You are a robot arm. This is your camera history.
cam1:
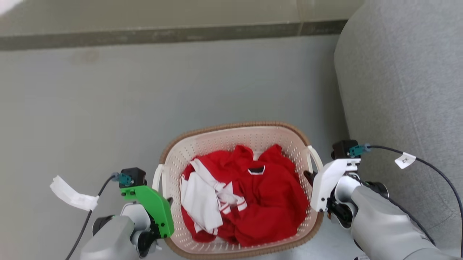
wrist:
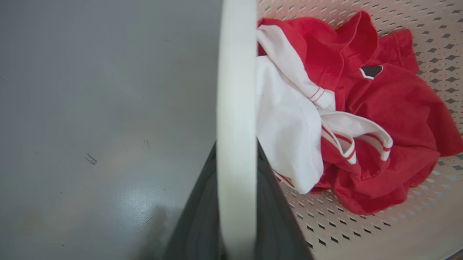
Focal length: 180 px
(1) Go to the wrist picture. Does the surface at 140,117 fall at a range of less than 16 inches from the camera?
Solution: Yes.
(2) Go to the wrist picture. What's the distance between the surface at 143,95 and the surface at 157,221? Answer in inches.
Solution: It comes to 6 inches.
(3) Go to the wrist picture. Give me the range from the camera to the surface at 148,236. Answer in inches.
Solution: Roughly 8 inches from the viewpoint.
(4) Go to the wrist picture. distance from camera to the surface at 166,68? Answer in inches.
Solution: 7 inches.
